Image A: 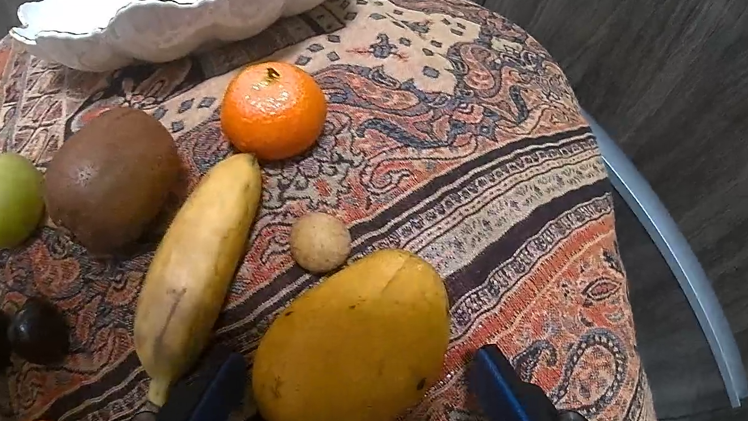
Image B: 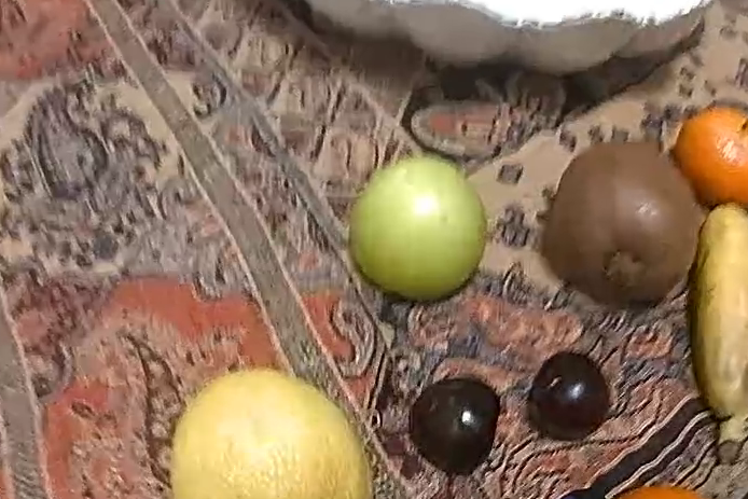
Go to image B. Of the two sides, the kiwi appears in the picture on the right.
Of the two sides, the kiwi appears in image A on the left.
